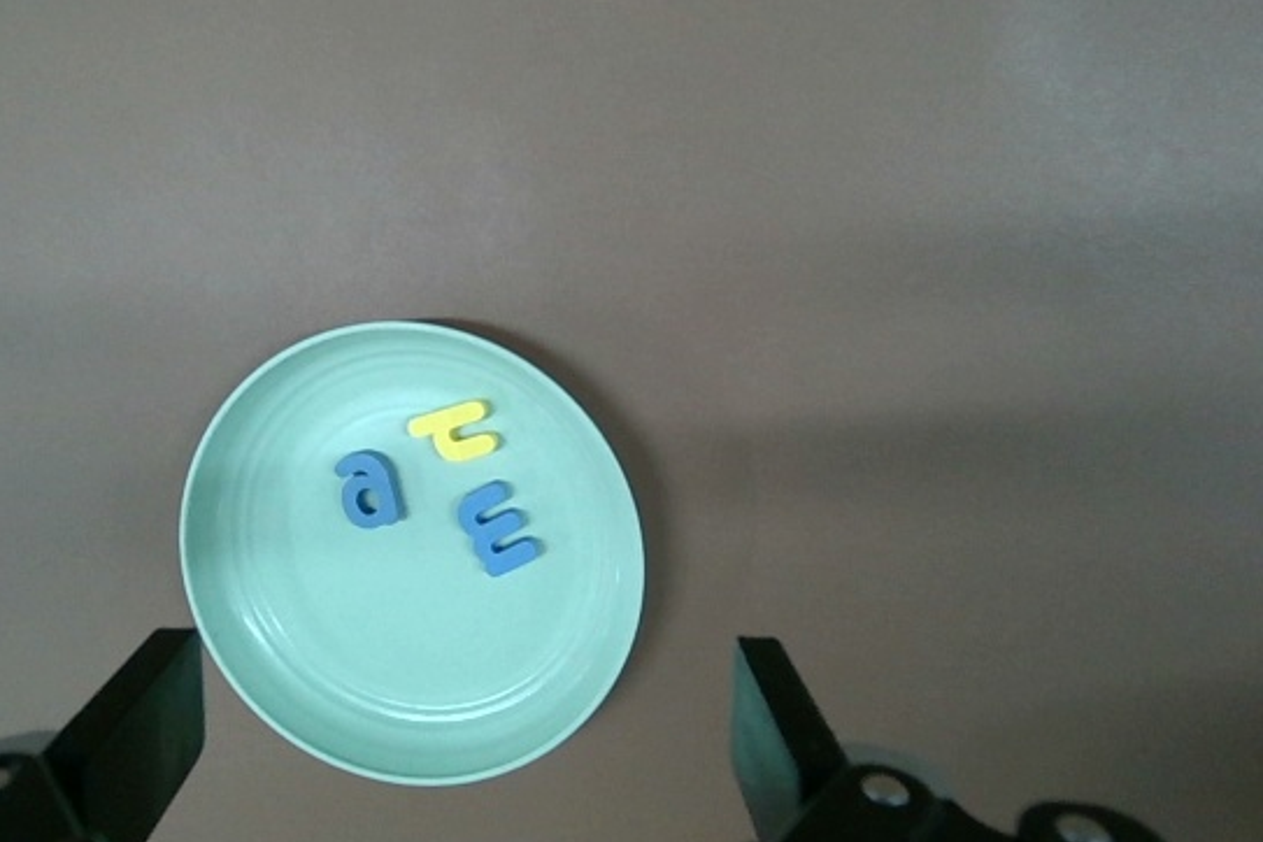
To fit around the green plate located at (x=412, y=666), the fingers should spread 19.7 cm.
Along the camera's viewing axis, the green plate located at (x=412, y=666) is 40.0 cm out.
